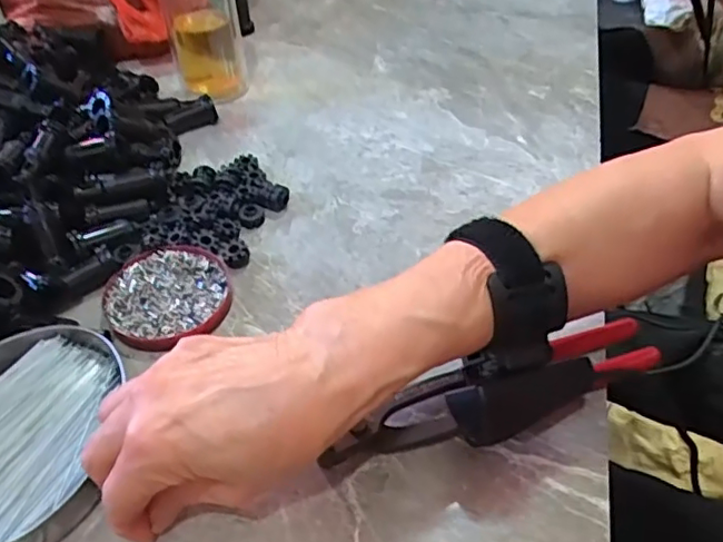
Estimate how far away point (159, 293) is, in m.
0.419
